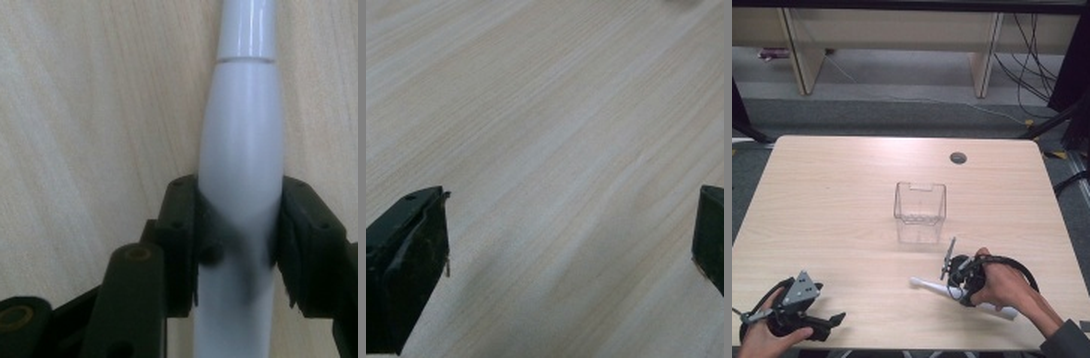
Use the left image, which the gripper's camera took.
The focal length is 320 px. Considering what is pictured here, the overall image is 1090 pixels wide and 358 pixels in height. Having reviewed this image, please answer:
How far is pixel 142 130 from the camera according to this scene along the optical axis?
0.342ft

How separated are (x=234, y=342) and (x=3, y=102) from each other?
101 millimetres

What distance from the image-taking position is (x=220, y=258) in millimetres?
85

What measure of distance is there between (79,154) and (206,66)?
0.05 metres

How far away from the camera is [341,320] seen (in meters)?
0.07

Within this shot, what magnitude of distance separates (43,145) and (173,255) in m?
0.06

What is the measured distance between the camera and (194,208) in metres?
0.09

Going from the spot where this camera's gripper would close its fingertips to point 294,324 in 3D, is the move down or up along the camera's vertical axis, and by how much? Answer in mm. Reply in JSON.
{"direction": "down", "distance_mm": 47}

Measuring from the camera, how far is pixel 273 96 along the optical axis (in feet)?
0.25

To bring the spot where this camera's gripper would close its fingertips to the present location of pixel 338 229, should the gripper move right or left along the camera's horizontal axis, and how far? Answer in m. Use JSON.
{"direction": "right", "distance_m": 0.017}

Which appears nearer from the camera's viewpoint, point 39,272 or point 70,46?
point 70,46

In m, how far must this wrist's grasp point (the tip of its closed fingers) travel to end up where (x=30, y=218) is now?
0.07

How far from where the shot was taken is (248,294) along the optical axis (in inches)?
3.39

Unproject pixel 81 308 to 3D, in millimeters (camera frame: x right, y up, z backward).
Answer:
(-20, -26, -68)

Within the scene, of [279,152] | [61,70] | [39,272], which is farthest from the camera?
[39,272]

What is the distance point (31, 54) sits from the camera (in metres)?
0.10

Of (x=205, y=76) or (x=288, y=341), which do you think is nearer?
(x=205, y=76)

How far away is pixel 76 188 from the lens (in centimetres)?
11.2

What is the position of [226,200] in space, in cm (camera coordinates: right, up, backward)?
(1.2, -0.5, -8.1)

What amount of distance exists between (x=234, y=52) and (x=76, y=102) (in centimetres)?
5.3

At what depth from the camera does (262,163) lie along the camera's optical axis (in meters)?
0.08

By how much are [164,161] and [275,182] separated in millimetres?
39

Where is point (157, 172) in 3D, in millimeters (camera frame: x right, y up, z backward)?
(-7, 2, -108)

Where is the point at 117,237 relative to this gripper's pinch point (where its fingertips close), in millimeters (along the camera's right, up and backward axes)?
(-40, -12, -5)

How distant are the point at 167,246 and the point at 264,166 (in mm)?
31

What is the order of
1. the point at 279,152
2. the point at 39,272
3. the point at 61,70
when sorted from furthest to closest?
1. the point at 39,272
2. the point at 61,70
3. the point at 279,152
